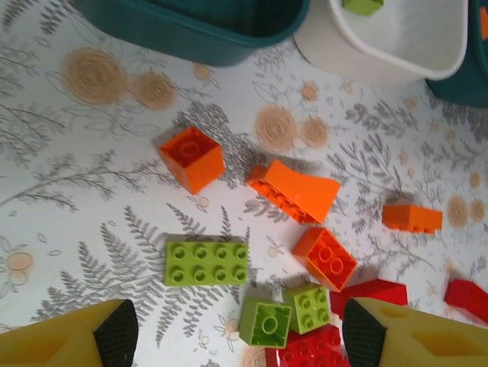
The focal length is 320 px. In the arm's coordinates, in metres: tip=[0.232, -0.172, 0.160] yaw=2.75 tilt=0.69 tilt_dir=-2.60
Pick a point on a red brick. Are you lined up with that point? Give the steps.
Red brick: pixel (304, 355)
Going straight down, the gripper lands at: (148, 262)
Error right in the picture ~ 0.117 m
Error up in the picture ~ -0.078 m
Picture right, in the arm's axes = (cos(yaw), sin(yaw)) = (cos(2.75), sin(2.75)) = (-0.924, 0.382)
Picture up, in the arm's axes = (-sin(yaw), cos(yaw)) = (-0.382, -0.924)
Move = error right * picture right + error up * picture up = 0.117 * (-0.924, 0.382) + (-0.078) * (-0.382, -0.924) = (-0.078, 0.117) m
Goal = tip + move = (0.232, -0.172) + (-0.078, 0.117) = (0.154, -0.055) m
Length of the move = sqrt((-0.078)**2 + 0.117**2) = 0.141 m
Lined up (within 0.02 m)? 0.141 >= 0.02, so no
